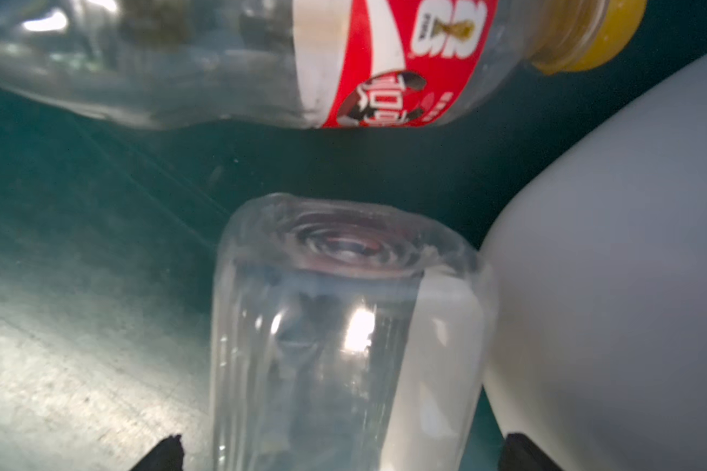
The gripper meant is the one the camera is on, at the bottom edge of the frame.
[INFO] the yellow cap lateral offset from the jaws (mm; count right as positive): 76
